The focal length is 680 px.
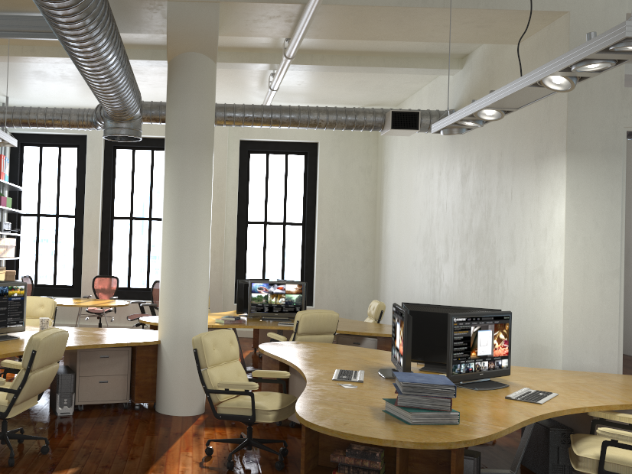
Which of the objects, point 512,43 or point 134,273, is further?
point 134,273

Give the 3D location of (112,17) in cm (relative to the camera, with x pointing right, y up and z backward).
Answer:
(-167, 182, -541)

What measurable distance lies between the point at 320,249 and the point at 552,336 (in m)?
6.87

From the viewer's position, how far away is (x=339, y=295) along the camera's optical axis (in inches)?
544

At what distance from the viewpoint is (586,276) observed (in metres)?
7.18

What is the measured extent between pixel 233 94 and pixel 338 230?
3.63m

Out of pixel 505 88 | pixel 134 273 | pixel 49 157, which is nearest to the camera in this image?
pixel 505 88

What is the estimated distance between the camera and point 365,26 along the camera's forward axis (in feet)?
24.5

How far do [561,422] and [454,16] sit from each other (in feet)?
13.1

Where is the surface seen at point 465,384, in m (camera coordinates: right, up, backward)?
(1.07, -1.09, -5.30)

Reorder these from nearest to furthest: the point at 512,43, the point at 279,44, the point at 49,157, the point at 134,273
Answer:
the point at 512,43
the point at 279,44
the point at 49,157
the point at 134,273

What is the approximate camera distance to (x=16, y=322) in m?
6.44

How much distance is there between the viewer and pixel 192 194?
6.81m

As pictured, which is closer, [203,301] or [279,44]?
[203,301]

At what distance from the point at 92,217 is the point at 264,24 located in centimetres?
709

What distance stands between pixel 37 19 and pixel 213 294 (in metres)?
7.31

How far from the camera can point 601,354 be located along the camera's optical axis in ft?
23.6

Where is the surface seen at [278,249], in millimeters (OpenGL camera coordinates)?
(-1212, -400, -21696)

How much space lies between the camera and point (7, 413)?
15.5 ft

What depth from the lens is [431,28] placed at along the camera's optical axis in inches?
300

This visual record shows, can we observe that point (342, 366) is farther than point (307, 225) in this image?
No

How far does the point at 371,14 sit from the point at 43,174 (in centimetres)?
1387

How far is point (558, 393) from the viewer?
5.34 metres
